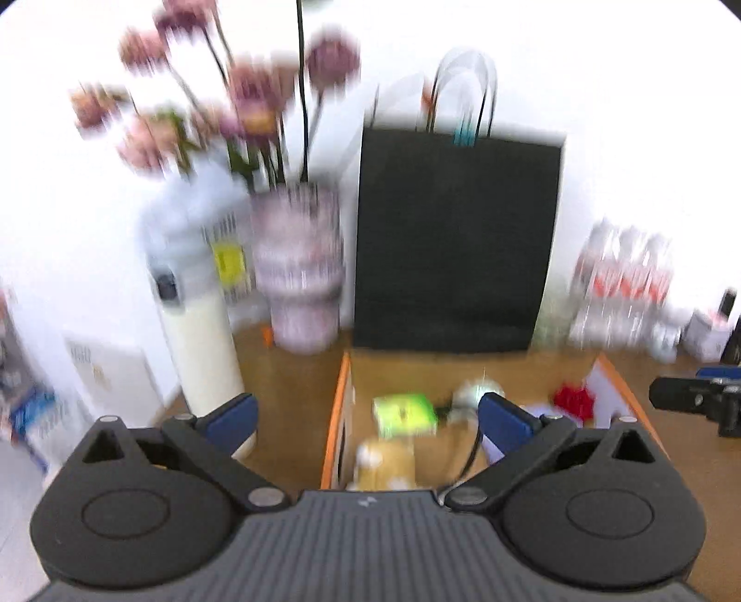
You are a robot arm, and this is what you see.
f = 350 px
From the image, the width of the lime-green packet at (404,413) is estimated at 7.0 cm.
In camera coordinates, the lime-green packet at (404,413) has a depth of 37.7 cm.
